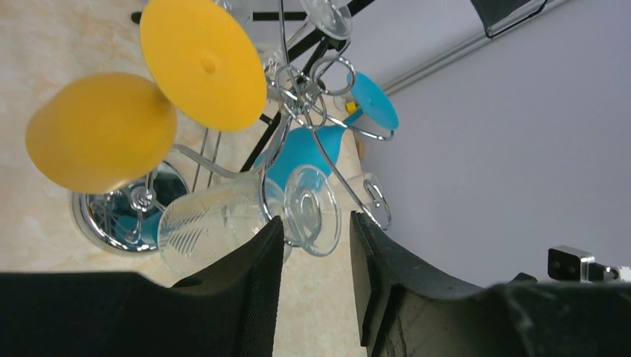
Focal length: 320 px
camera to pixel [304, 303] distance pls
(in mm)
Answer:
Maybe 623 mm.
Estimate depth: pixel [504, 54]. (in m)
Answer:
It's 0.800 m away.
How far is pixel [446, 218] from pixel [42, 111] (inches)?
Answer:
Around 33.2 in, point to point.
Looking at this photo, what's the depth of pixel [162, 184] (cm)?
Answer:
It's roughly 46.2 cm from the lens.
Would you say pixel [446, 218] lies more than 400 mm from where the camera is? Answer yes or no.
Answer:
Yes.
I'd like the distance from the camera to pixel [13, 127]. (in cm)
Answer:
36.8 cm from the camera.
